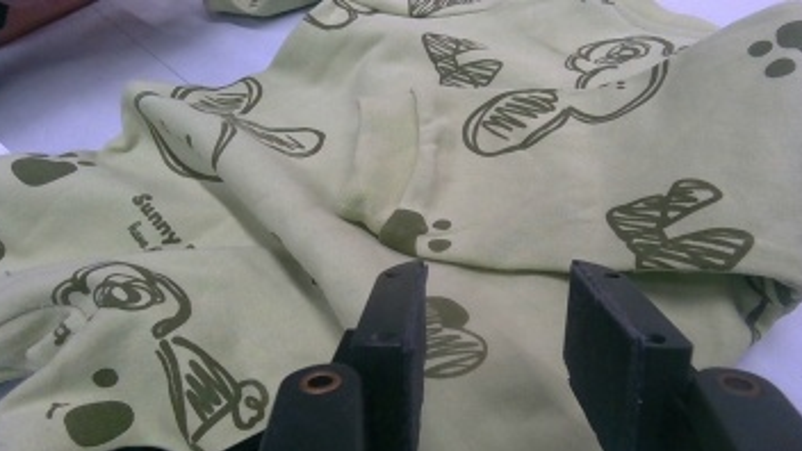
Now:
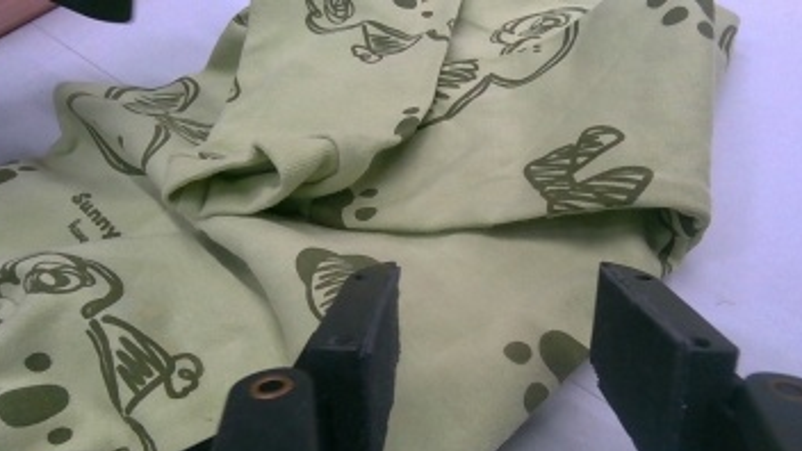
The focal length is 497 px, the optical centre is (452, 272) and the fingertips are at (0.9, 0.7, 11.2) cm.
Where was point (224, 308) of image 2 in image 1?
[291, 333]
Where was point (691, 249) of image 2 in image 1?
[782, 317]
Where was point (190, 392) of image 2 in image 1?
[256, 423]
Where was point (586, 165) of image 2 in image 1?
[679, 220]
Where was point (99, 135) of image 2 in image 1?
[160, 134]
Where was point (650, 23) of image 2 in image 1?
[751, 73]
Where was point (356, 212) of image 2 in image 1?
[430, 243]
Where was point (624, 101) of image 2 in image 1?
[720, 155]
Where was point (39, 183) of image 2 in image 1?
[99, 180]
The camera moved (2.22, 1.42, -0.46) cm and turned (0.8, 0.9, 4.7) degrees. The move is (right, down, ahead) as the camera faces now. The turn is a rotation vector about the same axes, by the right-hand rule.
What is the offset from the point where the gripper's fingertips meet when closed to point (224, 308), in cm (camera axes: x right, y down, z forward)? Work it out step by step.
In image 1: (291, 333)
Lens distortion: small
With the camera's turn undone = (291, 333) rotated by (-0.8, -0.9, -4.7) degrees = (288, 354)
Parallax in x = 288 − 224 = 64 px
Pixels from centre = 288 − 452 = -164 px
Depth = (focal length × move right − pixels from centre × move ahead) ÷ parallax = (497 × 2.22 − (-164) × (-0.46)) ÷ 64 = (1103.34 − 75.44) ÷ 64 = 1027.9 ÷ 64 = 16.1 cm
Right of the camera = (x − centre x) × depth ÷ focal length = (224 − 452) × 16.1 ÷ 497 = -7.4 cm
Down from the camera = (y − centre y) × depth ÷ focal length = (308 − 272) × 16.1 ÷ 497 = 1.2 cm
Offset = (right, down, depth) − fingertips = (-7.4, 1.2, 16.1) − (0.9, 0.7, 11.2) = (-8.3, 0.5, 4.9) cm
Is that point where the fingertips would close? no
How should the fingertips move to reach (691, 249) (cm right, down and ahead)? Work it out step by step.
In image 1: (782, 317)
Lens distortion: small
With the camera's turn undone = (782, 317) rotated by (-0.8, -0.9, -4.7) degrees = (774, 297)
Parallax in x = 774 − 691 = 83 px
Pixels from centre = 774 − 452 = 322 px
Depth = (focal length × move right − pixels from centre × move ahead) ÷ parallax = (497 × 2.22 − 322 × (-0.46)) ÷ 83 = (1103.34 − (-148.12)) ÷ 83 = 1251.46 ÷ 83 = 15.1 cm
Right of the camera = (x − centre x) × depth ÷ focal length = (691 − 452) × 15.1 ÷ 497 = 7.3 cm
Down from the camera = (y − centre y) × depth ÷ focal length = (249 − 272) × 15.1 ÷ 497 = -0.7 cm
Offset = (right, down, depth) − fingertips = (7.3, -0.7, 15.1) − (0.9, 0.7, 11.2) = (6.4, -1.4, 3.9) cm
Is that point where the fingertips would close? no
